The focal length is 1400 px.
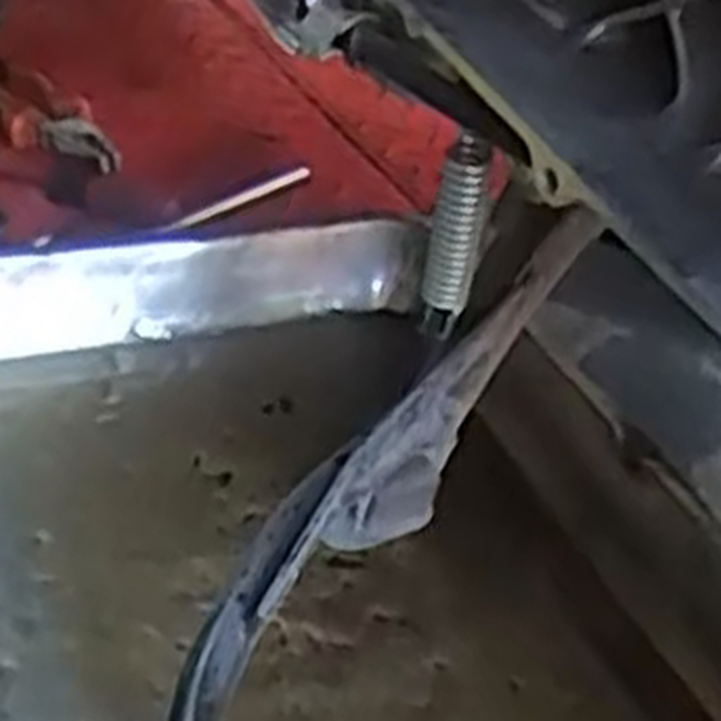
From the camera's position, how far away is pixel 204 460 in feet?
1.95

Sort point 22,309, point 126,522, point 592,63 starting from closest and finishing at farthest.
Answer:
point 592,63 < point 126,522 < point 22,309

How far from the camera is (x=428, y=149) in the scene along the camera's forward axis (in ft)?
2.70

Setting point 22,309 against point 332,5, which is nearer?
point 332,5

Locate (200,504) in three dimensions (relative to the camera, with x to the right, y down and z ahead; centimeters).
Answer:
(-6.6, 5.9, 57.3)

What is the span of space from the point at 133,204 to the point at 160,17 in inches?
13.06

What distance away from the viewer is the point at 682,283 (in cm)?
33.6

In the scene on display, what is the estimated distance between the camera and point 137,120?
0.92m

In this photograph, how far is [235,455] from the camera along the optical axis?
59.8 centimetres

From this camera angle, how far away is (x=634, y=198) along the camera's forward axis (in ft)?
1.17

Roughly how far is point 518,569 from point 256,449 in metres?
0.12

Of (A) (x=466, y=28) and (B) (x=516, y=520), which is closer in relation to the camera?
(A) (x=466, y=28)

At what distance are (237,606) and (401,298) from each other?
0.28m

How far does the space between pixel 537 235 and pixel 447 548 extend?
0.485 ft

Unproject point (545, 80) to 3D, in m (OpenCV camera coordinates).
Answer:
(0.051, -0.077, 0.389)

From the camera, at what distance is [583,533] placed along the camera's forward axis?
1.835ft

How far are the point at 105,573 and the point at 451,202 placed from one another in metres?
0.20

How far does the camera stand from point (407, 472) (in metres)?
0.52

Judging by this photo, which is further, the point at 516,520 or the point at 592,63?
the point at 516,520

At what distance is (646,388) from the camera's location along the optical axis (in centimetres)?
65.2

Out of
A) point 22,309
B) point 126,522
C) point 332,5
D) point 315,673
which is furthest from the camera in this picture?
point 22,309

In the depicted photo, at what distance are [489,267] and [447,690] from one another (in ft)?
0.48

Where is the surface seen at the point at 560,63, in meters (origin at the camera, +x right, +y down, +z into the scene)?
(0.055, -0.082, 0.391)
